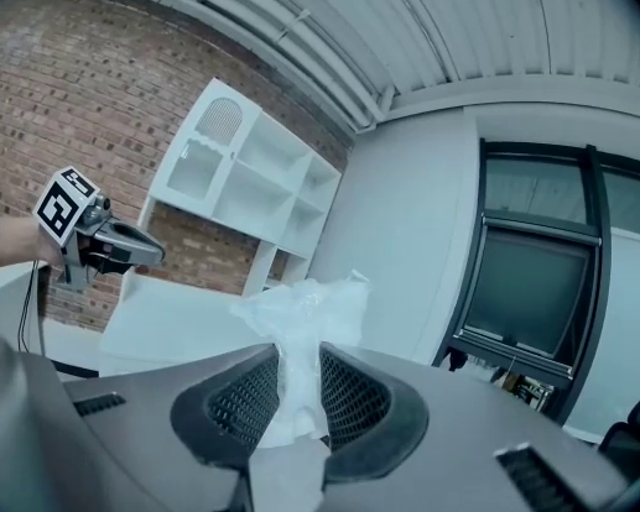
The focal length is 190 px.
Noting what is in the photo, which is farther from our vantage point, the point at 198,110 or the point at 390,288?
the point at 390,288

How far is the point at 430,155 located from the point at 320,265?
119.1 cm

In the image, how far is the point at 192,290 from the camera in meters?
0.980

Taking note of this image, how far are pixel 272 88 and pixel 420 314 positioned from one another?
1781 mm

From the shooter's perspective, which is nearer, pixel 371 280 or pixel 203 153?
pixel 203 153

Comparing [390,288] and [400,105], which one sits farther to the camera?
[400,105]

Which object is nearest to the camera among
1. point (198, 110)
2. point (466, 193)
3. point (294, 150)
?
point (198, 110)

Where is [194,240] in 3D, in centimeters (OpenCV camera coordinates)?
(-75.3, -9.4, 98.7)

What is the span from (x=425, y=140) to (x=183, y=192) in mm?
1615

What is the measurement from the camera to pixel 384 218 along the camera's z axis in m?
1.276

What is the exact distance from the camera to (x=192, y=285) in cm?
102.0

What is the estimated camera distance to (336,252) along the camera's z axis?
149.0cm

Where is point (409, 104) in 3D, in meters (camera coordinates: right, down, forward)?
(0.738, -1.213, 1.196)

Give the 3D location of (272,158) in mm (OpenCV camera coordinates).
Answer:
(-308, -653, 1142)

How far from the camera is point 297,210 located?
134.8 centimetres

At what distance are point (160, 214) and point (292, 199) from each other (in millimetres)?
776

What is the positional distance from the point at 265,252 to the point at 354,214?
76.9 centimetres

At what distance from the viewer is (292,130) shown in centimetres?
124.1

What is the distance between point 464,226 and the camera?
90.6cm

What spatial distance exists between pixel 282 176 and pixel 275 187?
0.220 m

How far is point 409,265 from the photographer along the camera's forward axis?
3.546ft

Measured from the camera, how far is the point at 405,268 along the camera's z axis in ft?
3.580

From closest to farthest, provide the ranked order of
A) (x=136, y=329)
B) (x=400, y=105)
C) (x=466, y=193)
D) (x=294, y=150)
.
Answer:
1. (x=136, y=329)
2. (x=466, y=193)
3. (x=294, y=150)
4. (x=400, y=105)
